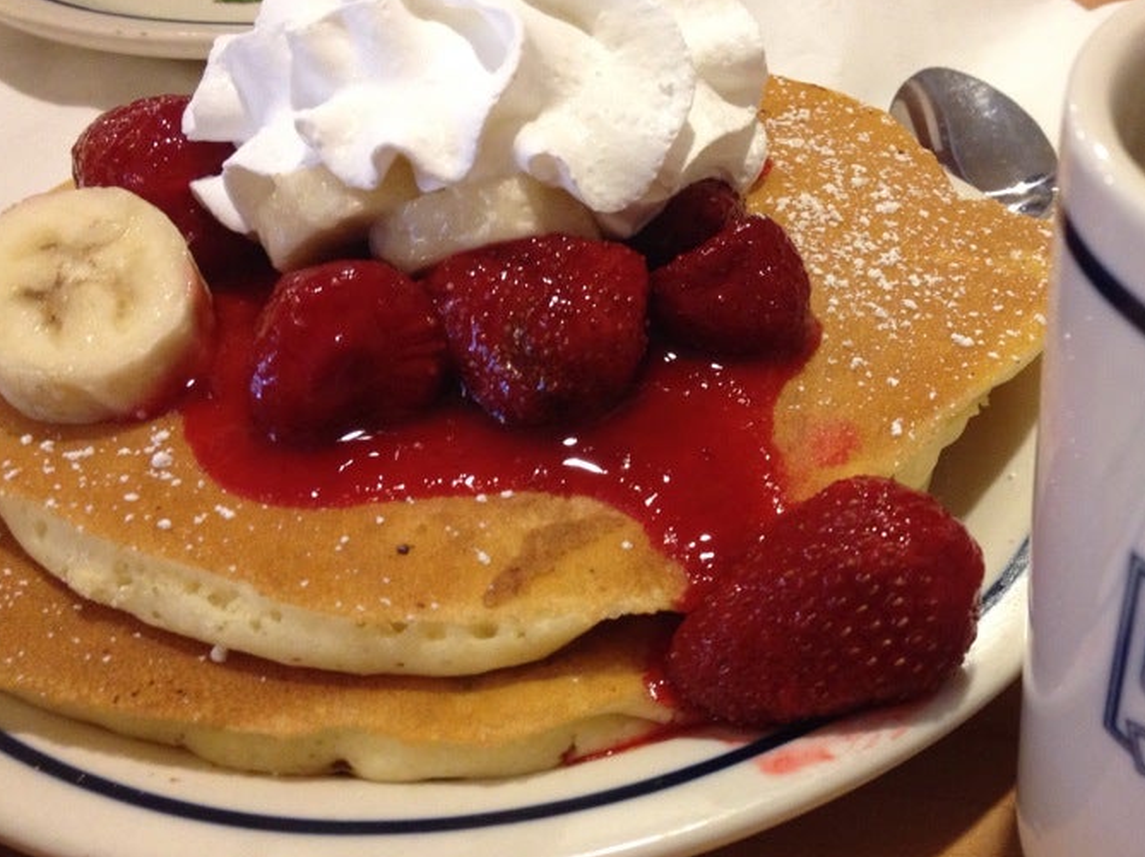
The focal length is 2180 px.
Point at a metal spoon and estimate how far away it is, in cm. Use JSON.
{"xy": [979, 137], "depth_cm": 40.0}
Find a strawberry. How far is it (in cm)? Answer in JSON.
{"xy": [832, 611], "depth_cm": 26.6}
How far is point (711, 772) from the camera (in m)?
0.26
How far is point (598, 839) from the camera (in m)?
0.26
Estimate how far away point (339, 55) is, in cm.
31.2
